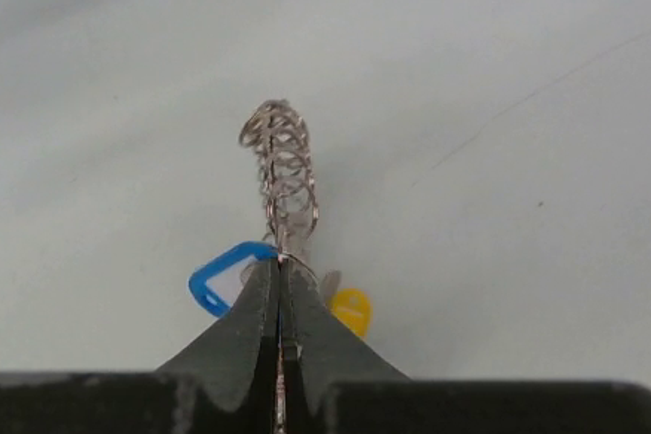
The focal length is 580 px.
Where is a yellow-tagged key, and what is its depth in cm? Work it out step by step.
Pixel: (352, 308)
Edges: (337, 292), (369, 325)
Span in pixels = sqrt((369 - 337)^2 + (325 - 292)^2) = 46 px
Physical span: about 2.4 cm
Depth = focal length * physical span / span in pixels = 580 * 2.4 / 46 = 30.3 cm
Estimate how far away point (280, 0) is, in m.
0.38
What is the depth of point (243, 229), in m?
0.32
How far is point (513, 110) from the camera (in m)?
0.36
